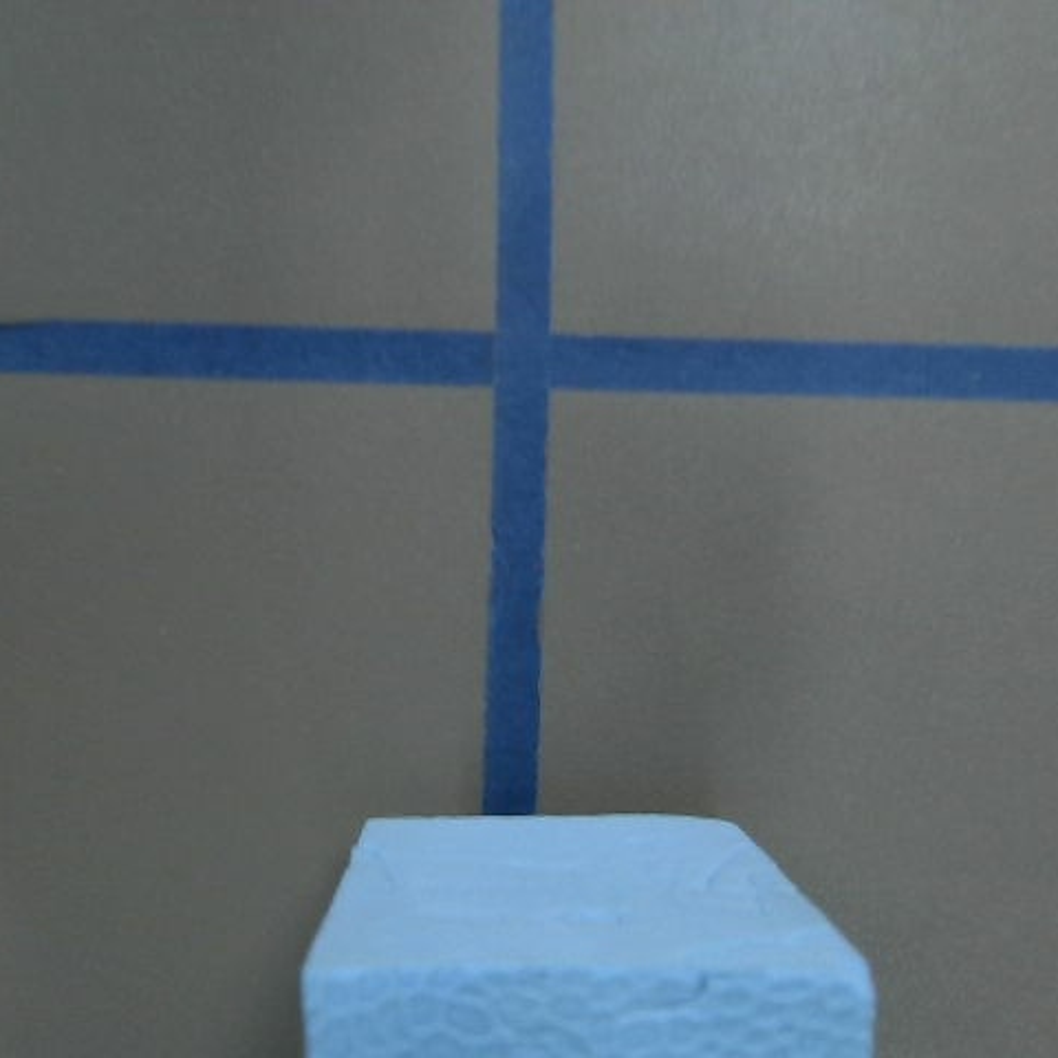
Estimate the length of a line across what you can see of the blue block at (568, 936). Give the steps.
True size: about 6.2 cm
Edge pixels: (318, 936), (840, 936)
Apparent size = 840 - 318 = 522 px
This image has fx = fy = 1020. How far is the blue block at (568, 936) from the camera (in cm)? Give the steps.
Distance from the camera = focal length * true size / apparent size = 1020 * 6.2 / 522 = 12.1 cm
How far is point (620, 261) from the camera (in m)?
0.185
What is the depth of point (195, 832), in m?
0.182
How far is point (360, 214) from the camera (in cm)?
18.5
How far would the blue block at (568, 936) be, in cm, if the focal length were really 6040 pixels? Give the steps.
Distance from the camera = focal length * true size / apparent size = 6040 * 6.2 / 522 = 71.7 cm
